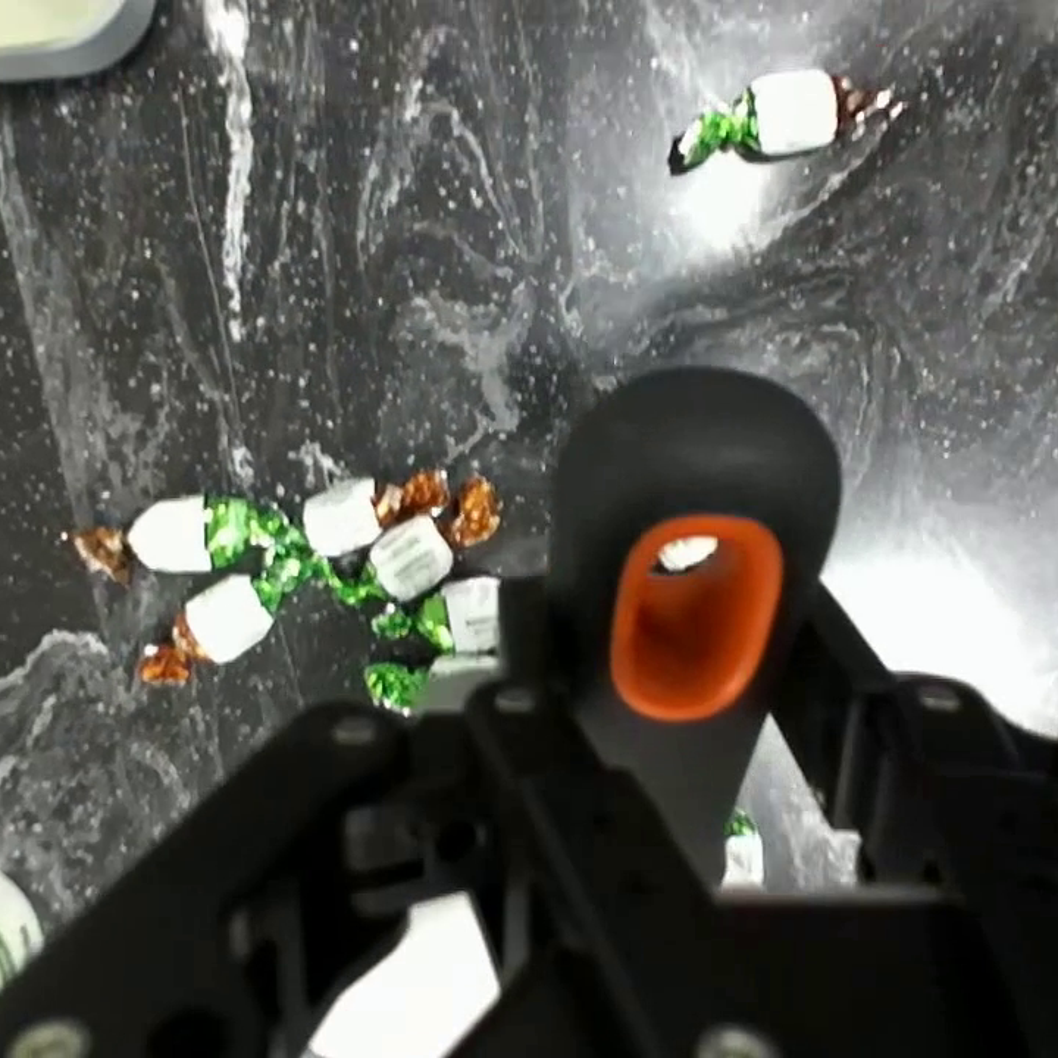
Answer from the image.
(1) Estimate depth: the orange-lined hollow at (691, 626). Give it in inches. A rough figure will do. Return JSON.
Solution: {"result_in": 6}
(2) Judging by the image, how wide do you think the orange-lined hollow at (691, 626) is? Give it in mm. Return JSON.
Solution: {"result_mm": 22}
